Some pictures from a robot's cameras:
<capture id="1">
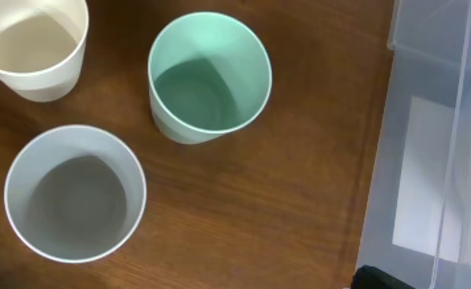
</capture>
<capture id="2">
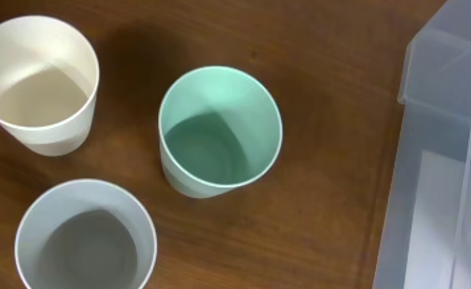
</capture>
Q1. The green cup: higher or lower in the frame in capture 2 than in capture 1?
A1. Lower

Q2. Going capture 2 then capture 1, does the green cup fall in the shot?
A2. No

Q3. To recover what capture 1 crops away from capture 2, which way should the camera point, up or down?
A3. Up

